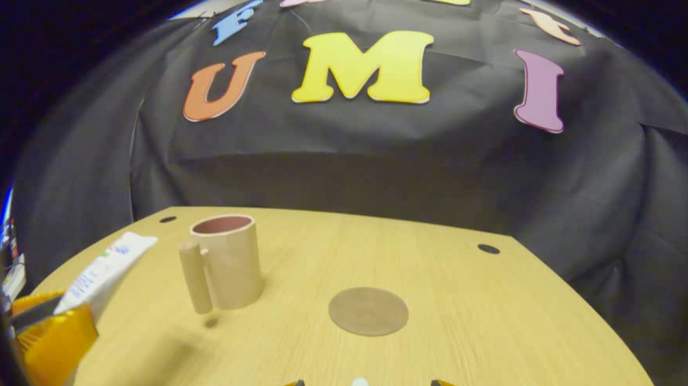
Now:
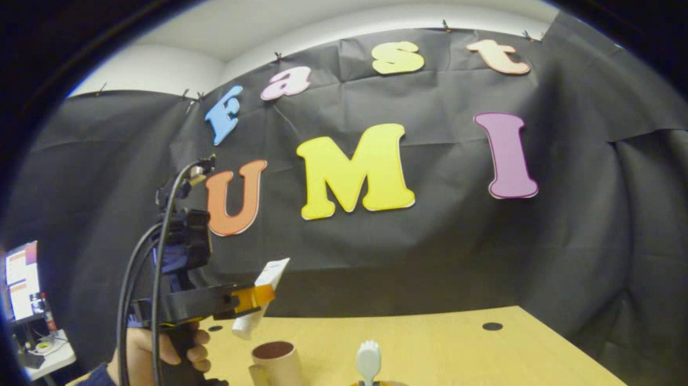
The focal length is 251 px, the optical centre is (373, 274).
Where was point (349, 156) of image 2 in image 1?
[364, 50]
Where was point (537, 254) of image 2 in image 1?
[546, 190]
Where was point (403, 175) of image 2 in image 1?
[421, 75]
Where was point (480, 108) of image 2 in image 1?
[521, 46]
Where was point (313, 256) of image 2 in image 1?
[295, 137]
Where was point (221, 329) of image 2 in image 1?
[174, 220]
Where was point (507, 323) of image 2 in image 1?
[504, 250]
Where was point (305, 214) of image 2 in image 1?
[296, 97]
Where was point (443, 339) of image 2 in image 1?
[434, 249]
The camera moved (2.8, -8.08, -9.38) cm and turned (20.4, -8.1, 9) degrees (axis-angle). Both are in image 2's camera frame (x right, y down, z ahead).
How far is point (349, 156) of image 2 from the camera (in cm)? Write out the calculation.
In image 1: (364, 50)
Lens distortion: too large to triangulate
Depth ≈ 71.2 cm
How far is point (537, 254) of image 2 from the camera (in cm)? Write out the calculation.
In image 1: (546, 190)
Lens distortion: too large to triangulate
Depth ≈ 61.7 cm
